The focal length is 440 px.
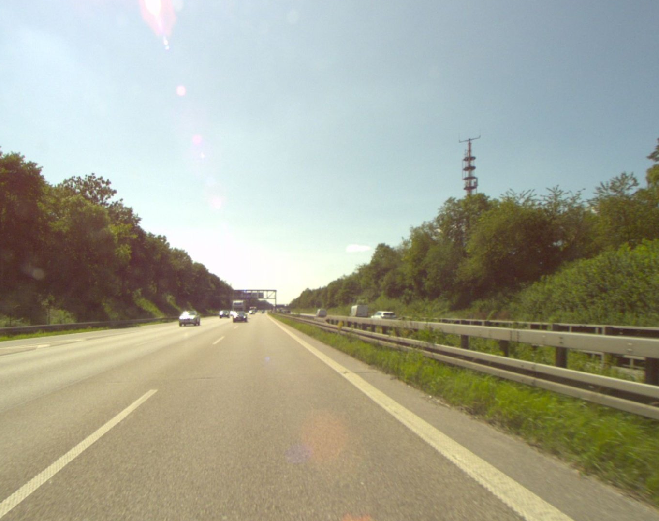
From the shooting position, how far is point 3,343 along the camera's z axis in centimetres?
2227

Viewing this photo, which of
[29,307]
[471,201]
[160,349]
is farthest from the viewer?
[471,201]

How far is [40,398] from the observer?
7529mm

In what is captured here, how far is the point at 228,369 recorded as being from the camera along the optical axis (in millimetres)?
11808

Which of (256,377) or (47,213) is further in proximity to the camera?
(47,213)

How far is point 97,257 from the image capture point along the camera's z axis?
5991cm

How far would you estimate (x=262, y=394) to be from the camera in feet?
27.7

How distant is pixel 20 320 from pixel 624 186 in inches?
2345

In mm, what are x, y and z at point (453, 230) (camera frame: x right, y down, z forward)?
(16953, -3858, 68698)

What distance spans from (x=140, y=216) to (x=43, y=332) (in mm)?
46507

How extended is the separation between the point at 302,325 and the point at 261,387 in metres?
23.4

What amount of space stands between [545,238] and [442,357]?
50988 mm

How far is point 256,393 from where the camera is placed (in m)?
8.38

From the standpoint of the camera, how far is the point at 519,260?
52.8 m

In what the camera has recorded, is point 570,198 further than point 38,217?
Yes

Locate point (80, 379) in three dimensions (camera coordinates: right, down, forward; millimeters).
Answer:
(-6253, 2921, 9849)

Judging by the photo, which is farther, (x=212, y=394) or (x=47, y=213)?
(x=47, y=213)

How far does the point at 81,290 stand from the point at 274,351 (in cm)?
4744

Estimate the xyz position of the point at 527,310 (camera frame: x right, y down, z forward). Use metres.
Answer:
(18.91, 5.32, 47.55)

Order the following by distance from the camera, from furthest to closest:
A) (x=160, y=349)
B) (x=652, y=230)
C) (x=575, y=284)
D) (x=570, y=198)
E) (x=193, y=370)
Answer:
(x=570, y=198) → (x=652, y=230) → (x=575, y=284) → (x=160, y=349) → (x=193, y=370)

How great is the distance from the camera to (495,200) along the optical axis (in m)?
67.4

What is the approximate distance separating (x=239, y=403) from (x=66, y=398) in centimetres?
352

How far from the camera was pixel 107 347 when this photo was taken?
1899 cm
